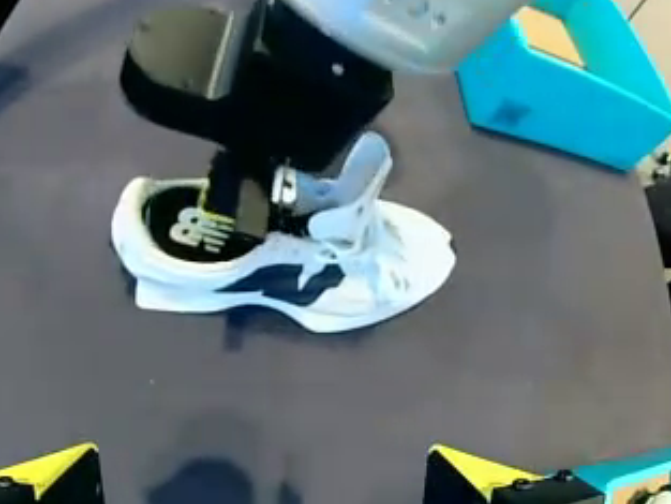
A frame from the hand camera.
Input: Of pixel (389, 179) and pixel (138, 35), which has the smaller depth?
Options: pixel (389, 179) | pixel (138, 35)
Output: pixel (138, 35)
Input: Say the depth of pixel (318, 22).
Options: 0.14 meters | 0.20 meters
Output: 0.14 meters
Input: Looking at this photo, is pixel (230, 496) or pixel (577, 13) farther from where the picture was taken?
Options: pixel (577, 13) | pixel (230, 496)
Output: pixel (577, 13)
